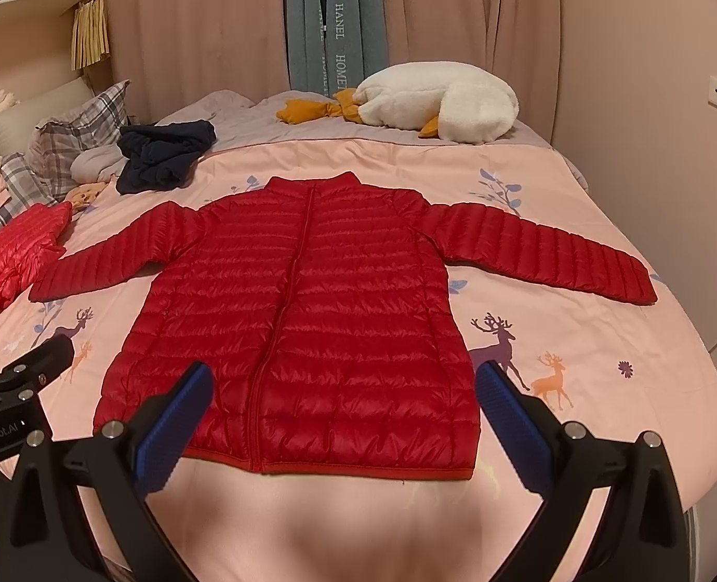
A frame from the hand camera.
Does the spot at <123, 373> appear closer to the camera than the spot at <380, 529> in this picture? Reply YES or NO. NO
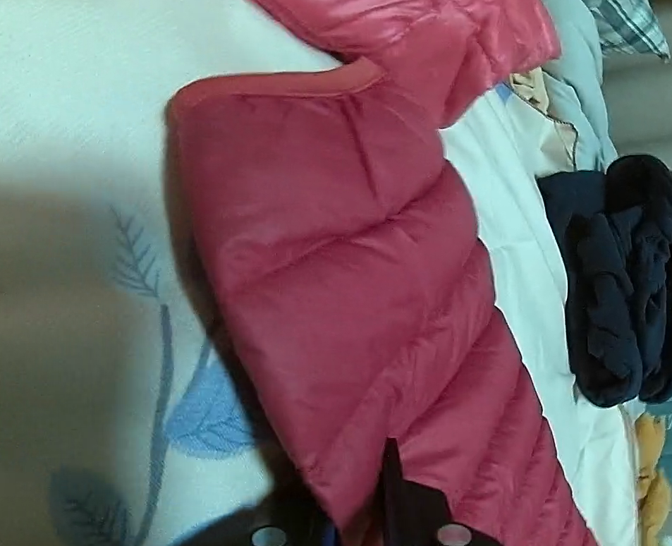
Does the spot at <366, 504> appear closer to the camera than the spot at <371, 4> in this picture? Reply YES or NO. YES
